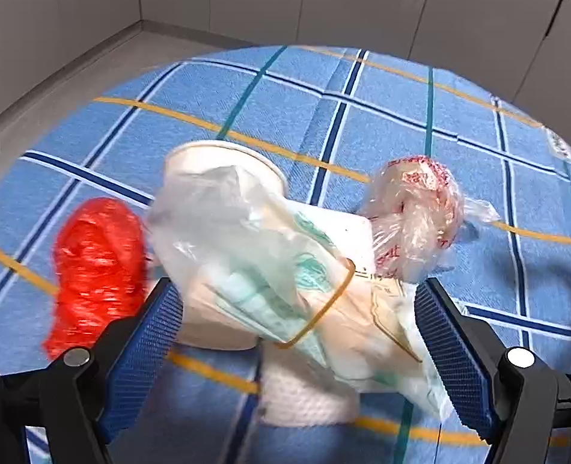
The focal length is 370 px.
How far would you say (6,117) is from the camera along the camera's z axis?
106.0 centimetres

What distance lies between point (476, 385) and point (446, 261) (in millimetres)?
166

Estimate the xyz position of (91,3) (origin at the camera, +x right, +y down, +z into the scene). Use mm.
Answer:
(-809, -900, 1149)

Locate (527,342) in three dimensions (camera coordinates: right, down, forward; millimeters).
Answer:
(150, 74, 191)

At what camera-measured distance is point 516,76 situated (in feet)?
3.360

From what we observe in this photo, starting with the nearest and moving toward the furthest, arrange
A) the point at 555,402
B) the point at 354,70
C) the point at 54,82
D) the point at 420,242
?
1. the point at 555,402
2. the point at 420,242
3. the point at 354,70
4. the point at 54,82

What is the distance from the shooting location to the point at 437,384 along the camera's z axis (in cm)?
13.1

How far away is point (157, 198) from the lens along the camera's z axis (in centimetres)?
12.0

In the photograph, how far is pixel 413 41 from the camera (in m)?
1.105

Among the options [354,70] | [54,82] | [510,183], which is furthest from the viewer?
[54,82]

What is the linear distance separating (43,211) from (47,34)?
1.324m

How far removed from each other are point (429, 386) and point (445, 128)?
0.242 metres

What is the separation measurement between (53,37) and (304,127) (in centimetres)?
136.5

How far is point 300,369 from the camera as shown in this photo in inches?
6.09

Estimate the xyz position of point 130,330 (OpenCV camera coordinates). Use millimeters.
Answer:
(-39, 26, 85)

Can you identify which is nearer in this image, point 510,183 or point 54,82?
point 510,183

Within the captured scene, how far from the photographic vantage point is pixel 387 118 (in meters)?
0.295

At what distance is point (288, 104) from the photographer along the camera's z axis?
0.954ft

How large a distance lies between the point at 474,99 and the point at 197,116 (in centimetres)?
27.7

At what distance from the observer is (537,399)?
0.187 ft

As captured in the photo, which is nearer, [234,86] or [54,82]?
[234,86]

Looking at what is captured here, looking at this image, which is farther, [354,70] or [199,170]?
[354,70]

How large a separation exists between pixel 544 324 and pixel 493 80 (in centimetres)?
119.6
